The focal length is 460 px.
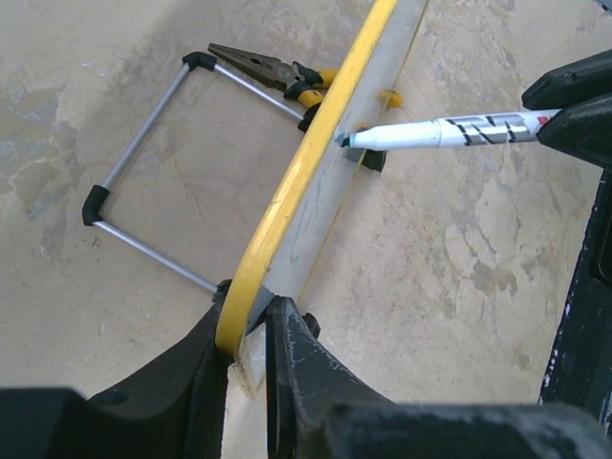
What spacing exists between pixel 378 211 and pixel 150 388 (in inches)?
12.00

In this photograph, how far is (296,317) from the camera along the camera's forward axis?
0.438 feet

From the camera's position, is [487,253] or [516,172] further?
[516,172]

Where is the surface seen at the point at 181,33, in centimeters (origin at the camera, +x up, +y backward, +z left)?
(14.9, -34.5, 9.5)

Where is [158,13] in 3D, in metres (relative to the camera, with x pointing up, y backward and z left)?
(0.164, -0.342, 0.112)

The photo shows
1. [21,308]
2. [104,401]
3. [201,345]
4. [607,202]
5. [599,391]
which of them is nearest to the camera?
[104,401]

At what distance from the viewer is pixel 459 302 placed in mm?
375

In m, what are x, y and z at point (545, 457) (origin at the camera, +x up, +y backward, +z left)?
(-0.016, -0.033, -0.017)

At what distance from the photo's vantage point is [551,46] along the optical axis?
0.505m

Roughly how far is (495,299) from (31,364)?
1.126 ft

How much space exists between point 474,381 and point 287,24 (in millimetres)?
325

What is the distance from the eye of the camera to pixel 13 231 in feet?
0.878

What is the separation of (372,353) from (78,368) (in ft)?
0.644

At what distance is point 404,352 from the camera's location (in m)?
0.345

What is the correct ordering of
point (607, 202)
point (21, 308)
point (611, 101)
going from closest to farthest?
point (611, 101) < point (21, 308) < point (607, 202)

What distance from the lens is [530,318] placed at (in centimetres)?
39.7

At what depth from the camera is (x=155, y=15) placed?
0.341m

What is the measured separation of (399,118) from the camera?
401 mm

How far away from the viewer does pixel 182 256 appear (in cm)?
30.2

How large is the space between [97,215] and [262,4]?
0.224 metres

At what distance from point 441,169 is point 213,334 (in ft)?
1.092

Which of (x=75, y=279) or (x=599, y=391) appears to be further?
(x=599, y=391)
